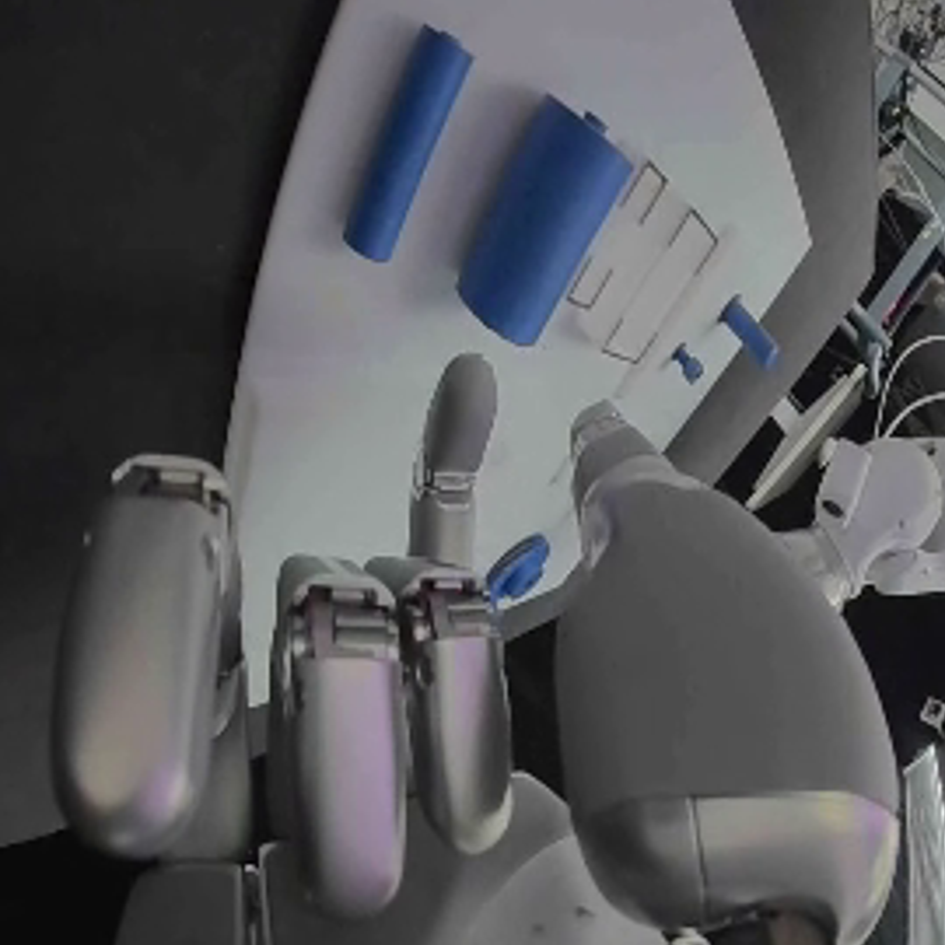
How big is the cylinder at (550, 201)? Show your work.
Real span: about 5.9 cm
Edges: (483, 322), (595, 121)
Apparent span = sqrt((595 - 483)^2 + (322 - 121)^2) = 230 px
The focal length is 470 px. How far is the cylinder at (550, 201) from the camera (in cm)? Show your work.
Depth = focal length * real span / apparent span = 470 * 5.9 / 230 = 12.1 cm
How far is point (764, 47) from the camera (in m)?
0.156
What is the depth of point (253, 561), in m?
0.175
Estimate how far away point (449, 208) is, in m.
0.136
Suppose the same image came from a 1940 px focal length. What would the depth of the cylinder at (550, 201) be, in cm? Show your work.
Depth = focal length * real span / apparent span = 1940 * 5.9 / 230 = 49.8 cm
